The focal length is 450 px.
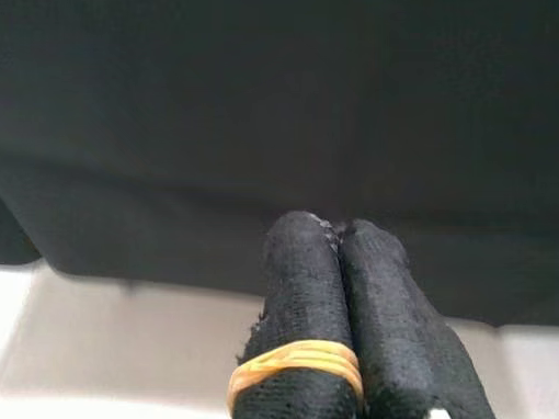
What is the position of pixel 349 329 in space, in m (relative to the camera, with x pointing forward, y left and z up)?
(0.063, -0.010, -0.017)

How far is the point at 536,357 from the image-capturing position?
838mm

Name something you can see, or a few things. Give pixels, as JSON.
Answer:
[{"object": "yellow rubber band", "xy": [296, 362]}]

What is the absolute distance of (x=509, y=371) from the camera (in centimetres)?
81.2

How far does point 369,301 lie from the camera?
0.065 metres

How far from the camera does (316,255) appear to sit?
7.4 cm

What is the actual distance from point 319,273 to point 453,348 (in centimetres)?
2.2

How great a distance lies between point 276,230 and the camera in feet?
0.287

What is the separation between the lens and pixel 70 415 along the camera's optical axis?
0.659 metres

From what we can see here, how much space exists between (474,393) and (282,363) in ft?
0.083

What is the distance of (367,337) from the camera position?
0.199ft

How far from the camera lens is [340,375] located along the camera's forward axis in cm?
5.5

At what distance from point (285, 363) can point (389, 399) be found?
0.014 metres

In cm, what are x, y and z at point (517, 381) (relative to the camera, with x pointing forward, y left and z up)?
(80.3, -44.7, -32.1)
